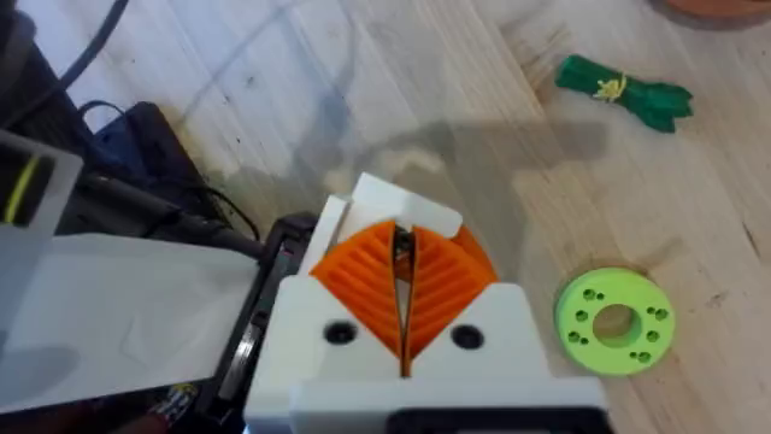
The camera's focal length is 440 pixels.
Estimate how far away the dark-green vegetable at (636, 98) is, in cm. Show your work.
True size: about 9.8 cm
Edges: (557, 74), (691, 115)
Size in the image = sqrt((691 - 557)^2 + (115 - 74)^2) = 140 px
Depth = focal length * true size / size in the image = 440 * 9.8 / 140 = 30.8 cm
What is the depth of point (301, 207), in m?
0.390
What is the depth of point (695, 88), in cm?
33.8
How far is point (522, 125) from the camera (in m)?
0.357
